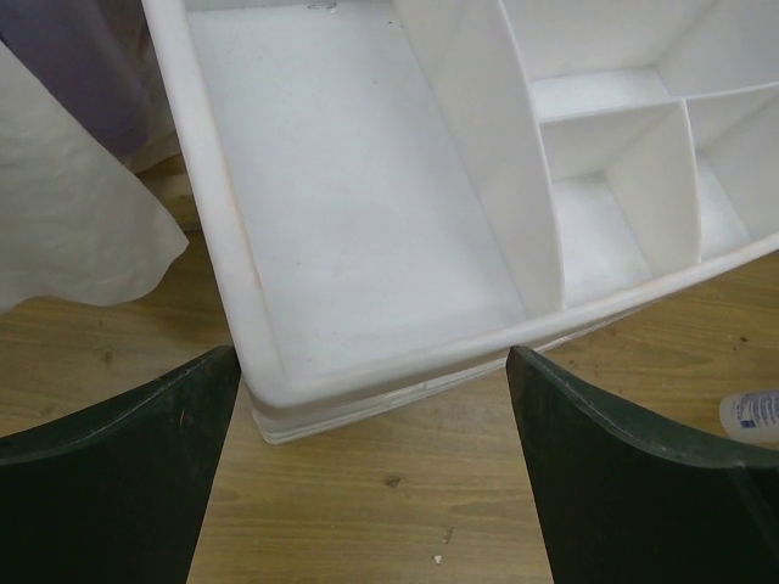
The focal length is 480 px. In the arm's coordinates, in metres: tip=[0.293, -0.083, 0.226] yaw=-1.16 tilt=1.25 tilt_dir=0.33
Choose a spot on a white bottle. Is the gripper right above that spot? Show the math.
White bottle: pixel (747, 414)
Spot straight below the gripper: (364, 366)
Gap right in the picture ≈ 0.358 m
Gap up in the picture ≈ 0.014 m, ignoring height (the point only appears below the landing spot because of the viewpoint)
Picture right, in the arm's axes = (cos(yaw), sin(yaw)) = (cos(-1.16), sin(-1.16)) = (0.399, -0.917)
Picture up, in the arm's axes = (-sin(yaw), cos(yaw)) = (0.917, 0.399)
Move = gap right · picture right + gap up · picture up = 0.358 · (0.399, -0.917) + 0.014 · (0.917, 0.399) = (0.156, -0.323) m
New position = tip + move = (0.293, -0.083) + (0.156, -0.323) = (0.449, -0.406) m
Distance to move = √(0.156² + (-0.323)²) = 0.359 m
Lined up (within 0.02 m)? 0.359 ≥ 0.02, so no
